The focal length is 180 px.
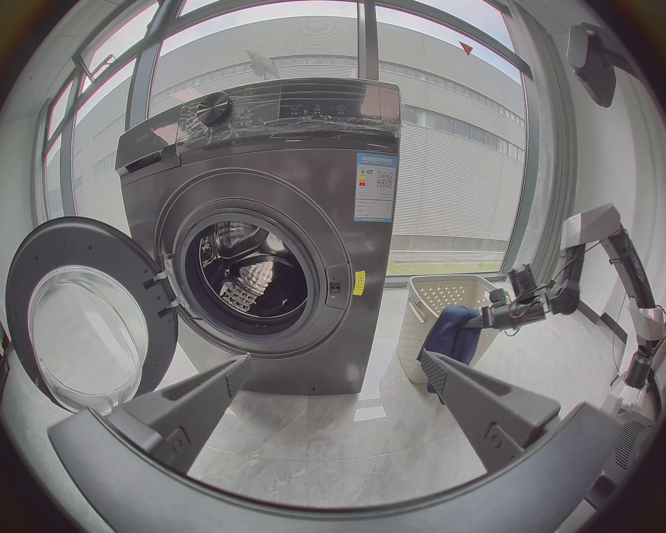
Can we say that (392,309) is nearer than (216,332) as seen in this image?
No

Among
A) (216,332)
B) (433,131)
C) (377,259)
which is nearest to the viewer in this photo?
(377,259)

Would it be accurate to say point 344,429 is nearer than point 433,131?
Yes

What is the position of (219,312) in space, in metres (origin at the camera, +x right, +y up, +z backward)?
(-0.301, -0.123, -0.423)

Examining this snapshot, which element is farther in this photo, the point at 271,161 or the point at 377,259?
the point at 377,259

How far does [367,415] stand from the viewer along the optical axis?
486mm

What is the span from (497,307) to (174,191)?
714 mm

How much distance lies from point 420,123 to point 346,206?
1.063 metres

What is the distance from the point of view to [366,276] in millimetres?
341

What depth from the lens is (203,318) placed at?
1.281 ft

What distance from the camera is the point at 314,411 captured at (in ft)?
1.646

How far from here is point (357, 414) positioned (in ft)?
1.617

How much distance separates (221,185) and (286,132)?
14.1cm

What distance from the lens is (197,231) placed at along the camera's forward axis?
11.45 inches

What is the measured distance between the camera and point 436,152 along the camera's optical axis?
913 millimetres

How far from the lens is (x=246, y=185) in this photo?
26.6cm

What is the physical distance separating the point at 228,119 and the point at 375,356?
870mm

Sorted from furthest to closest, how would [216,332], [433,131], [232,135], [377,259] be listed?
[433,131]
[216,332]
[377,259]
[232,135]

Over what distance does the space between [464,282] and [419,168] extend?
73.1 cm

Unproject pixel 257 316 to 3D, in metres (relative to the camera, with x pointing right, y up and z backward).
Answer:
(-0.209, -0.141, -0.474)

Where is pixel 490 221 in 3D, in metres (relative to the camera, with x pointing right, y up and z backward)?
(1.260, 0.352, -1.132)

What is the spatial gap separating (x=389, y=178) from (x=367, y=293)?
21.7cm

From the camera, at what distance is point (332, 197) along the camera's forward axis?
0.907 ft
